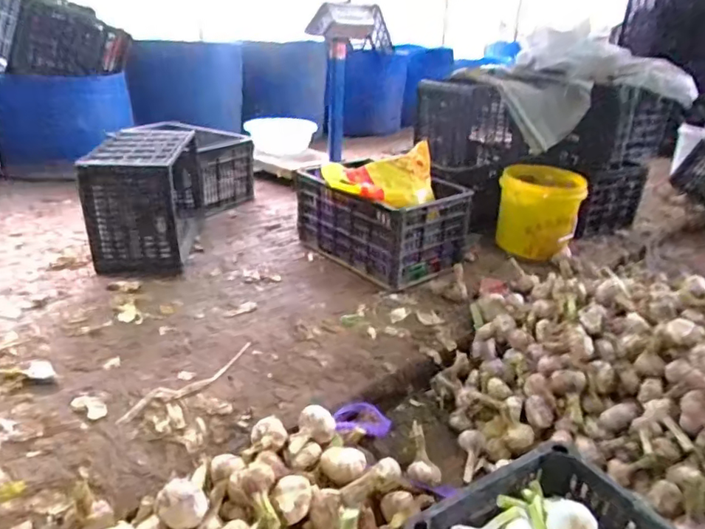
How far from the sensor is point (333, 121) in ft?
7.06

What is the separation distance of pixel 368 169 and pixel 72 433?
0.94 m

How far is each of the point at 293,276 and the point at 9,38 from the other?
1580mm

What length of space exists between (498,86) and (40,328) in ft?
5.07

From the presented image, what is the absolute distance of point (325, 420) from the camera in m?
0.95

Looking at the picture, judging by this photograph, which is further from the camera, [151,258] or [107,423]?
[151,258]

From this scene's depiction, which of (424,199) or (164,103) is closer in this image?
(424,199)

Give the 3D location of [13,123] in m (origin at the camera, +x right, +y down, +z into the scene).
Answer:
(-1.358, -0.567, 2.178)

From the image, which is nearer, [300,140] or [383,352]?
[383,352]

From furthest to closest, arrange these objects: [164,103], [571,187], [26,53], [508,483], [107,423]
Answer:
[164,103]
[26,53]
[571,187]
[107,423]
[508,483]

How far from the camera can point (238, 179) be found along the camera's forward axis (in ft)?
6.63

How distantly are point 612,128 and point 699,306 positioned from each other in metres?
0.86

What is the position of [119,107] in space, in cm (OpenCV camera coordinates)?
(-101.2, -68.2, 236.4)

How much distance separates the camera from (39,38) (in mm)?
2105

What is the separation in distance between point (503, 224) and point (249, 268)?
2.838ft

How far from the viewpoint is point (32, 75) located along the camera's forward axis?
2.10 metres

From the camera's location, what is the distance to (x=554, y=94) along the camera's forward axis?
67.40 inches

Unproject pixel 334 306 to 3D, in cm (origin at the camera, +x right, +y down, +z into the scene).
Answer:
(-4.6, 10.4, 134.9)

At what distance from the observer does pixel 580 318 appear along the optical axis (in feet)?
3.88

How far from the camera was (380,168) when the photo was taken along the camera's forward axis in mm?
1484

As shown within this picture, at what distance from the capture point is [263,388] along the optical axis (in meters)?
1.06

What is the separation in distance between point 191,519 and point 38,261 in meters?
1.05

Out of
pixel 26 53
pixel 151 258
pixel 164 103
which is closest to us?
pixel 151 258
